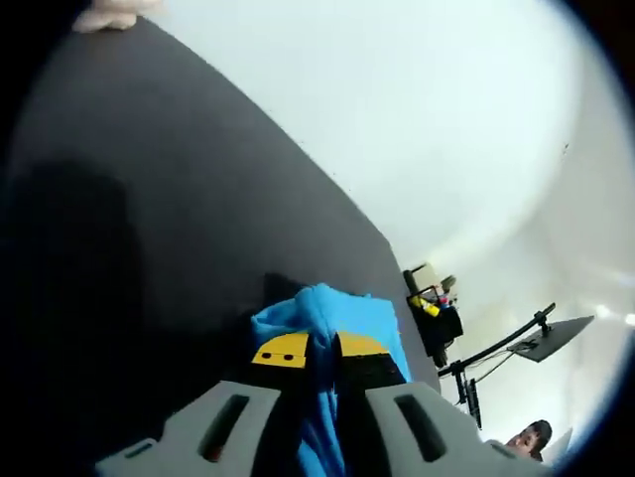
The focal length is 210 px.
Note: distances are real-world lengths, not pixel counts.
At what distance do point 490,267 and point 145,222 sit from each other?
247.4 centimetres

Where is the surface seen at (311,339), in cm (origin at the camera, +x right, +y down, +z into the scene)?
(-0.6, 5.4, 10.6)

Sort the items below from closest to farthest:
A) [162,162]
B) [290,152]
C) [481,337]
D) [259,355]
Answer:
[259,355] → [162,162] → [290,152] → [481,337]

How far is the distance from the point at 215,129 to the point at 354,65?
0.275m

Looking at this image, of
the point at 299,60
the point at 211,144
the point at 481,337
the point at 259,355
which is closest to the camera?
the point at 259,355

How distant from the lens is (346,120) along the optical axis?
1.296 feet

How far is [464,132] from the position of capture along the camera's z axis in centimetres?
45.9

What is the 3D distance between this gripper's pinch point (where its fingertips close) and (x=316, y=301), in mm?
13

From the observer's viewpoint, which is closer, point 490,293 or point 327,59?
point 327,59

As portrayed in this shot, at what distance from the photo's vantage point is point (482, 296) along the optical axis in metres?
1.656

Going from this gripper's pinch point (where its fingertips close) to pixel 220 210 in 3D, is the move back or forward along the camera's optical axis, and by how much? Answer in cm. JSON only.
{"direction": "forward", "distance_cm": 4.7}

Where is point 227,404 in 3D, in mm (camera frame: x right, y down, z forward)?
(-29, 50, 45)

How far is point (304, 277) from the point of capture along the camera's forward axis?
0.230 metres

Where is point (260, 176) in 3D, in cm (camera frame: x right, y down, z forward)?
(-8.1, -8.3, 25.8)

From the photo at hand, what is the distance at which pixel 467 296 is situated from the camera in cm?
176.1

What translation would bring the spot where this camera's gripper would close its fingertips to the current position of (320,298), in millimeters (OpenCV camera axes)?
(2, -13, 7)

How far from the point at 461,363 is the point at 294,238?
912 mm

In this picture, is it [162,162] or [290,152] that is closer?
[162,162]

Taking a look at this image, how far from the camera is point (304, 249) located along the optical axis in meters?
0.261

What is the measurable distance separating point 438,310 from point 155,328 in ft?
1.943

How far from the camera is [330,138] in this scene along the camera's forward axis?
0.428m

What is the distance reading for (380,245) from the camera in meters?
0.675

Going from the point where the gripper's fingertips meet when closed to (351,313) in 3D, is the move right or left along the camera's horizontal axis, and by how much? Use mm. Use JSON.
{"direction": "right", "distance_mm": 24}

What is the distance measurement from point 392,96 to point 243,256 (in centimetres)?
42.7

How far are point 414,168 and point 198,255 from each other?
0.606 m

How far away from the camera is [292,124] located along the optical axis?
0.378 m

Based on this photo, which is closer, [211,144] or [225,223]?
[225,223]
